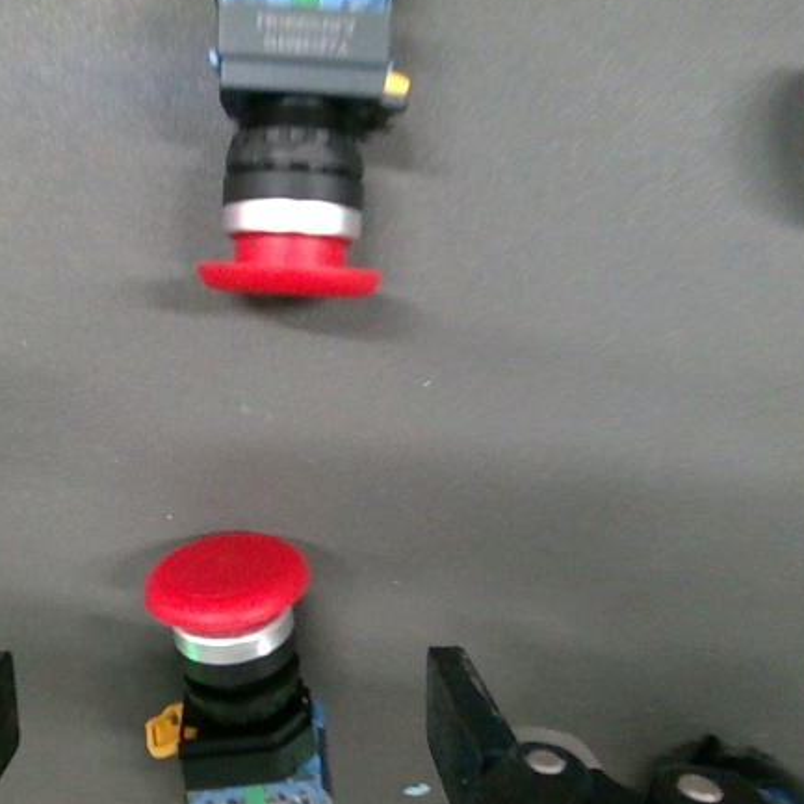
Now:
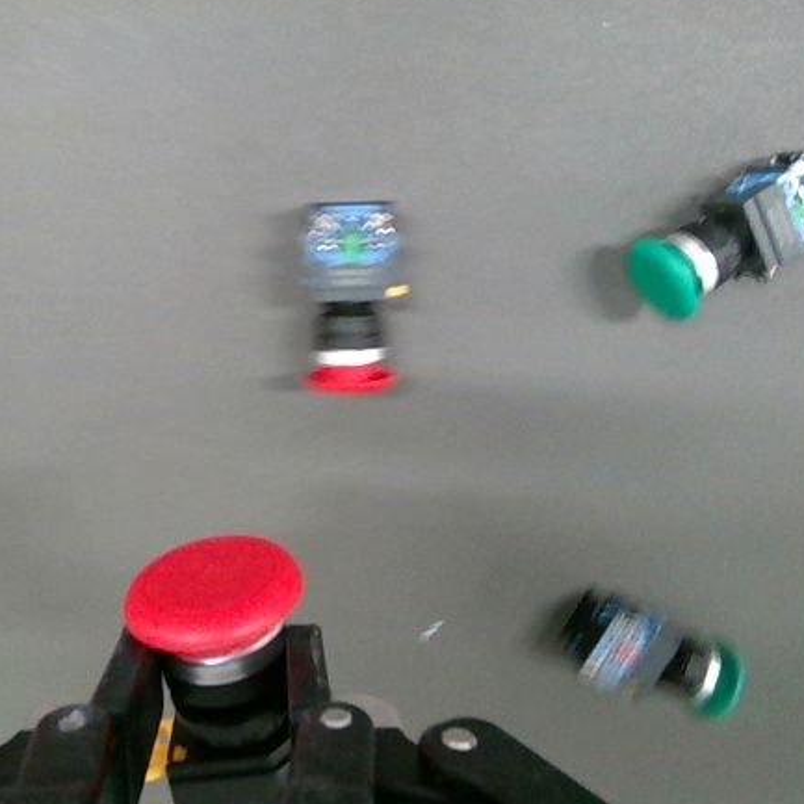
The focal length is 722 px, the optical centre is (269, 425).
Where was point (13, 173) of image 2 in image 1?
out of view
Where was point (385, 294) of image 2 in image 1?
[372, 84]
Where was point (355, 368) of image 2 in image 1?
[298, 242]
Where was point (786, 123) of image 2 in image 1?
out of view
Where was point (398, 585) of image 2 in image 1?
[364, 709]
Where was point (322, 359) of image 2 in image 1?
[233, 219]
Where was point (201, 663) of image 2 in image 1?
moved
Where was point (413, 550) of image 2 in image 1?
[396, 645]
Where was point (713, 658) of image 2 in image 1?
out of view
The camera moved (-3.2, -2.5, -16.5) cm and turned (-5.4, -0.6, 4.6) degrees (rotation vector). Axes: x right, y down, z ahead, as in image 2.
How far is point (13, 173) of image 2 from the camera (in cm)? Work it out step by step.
Same point in image 1: out of view, so can't triangulate
Depth by eye ≈ 30.3 cm
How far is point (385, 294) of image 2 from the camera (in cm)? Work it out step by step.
Same point in image 1: (372, 84)
Lens distortion: small
With the camera's turn undone = (372, 84) rotated by (5.4, 0.6, -4.6) degrees = (353, -12)
Disparity in y = -12 − 294 = -306 px
Pixels from centre = -12 − 425 = -437 px
Depth = (focal length × move down − pixels from centre × move ahead) ÷ disparity = (722 × (-2.5) − (-437) × (-16.5)) ÷ (-306) = (-1805 − 7210.5) ÷ (-306) = -9015.5 ÷ (-306) = 29.5 cm
